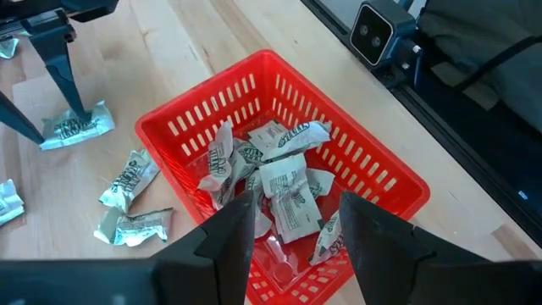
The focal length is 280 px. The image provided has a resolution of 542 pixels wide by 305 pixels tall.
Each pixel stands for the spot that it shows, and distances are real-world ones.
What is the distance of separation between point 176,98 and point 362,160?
13.2cm

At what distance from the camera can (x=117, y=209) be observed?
20.1 cm

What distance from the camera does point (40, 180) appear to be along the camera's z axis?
0.217m

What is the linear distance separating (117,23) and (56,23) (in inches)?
5.01

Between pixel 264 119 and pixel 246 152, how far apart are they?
0.131 ft

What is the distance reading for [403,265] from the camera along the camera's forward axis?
0.063 m

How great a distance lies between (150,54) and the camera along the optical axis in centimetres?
28.5

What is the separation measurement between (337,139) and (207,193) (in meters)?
0.098

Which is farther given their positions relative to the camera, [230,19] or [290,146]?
[230,19]

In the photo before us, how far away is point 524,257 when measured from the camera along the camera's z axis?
0.617ft

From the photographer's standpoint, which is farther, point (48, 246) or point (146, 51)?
point (146, 51)

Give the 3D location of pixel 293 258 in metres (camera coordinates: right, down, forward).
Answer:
(0.014, 0.070, 0.186)

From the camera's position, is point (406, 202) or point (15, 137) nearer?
point (406, 202)

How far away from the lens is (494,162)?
0.408m

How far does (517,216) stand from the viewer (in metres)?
0.201

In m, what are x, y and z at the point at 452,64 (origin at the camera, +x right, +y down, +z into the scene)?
(0.316, -0.159, 0.480)

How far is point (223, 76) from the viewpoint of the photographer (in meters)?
0.195
